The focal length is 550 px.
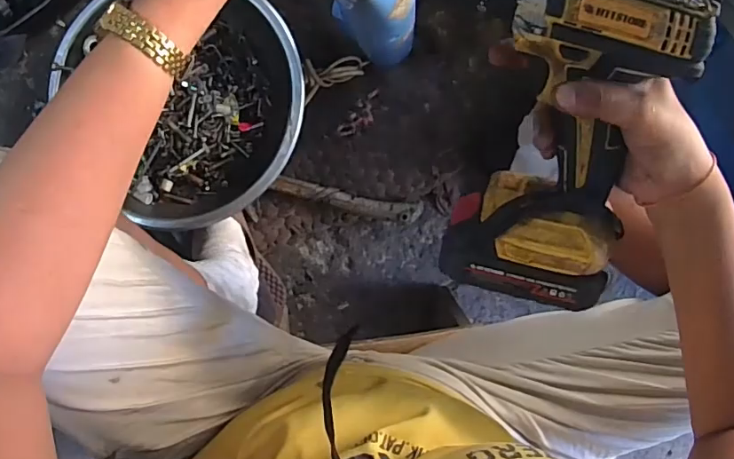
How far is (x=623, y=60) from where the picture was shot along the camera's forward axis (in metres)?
0.264

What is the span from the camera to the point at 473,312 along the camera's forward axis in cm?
76.8

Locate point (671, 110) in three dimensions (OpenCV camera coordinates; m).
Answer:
(0.173, -0.054, 0.268)

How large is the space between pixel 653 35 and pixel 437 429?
0.868 feet

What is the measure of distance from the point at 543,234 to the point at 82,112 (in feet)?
0.878

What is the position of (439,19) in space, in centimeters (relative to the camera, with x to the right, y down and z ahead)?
(10.0, -26.1, 66.6)

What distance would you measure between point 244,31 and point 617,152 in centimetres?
48.1

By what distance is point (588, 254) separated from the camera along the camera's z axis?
323 millimetres

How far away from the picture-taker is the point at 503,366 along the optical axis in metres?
0.470

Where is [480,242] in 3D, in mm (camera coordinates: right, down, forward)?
(72, 10, 345)

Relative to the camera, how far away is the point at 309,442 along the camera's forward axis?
0.336m

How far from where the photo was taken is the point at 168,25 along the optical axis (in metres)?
0.239

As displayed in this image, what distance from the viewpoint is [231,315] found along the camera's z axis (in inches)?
16.05

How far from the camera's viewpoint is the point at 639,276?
0.516 metres

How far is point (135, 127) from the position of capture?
0.242 metres
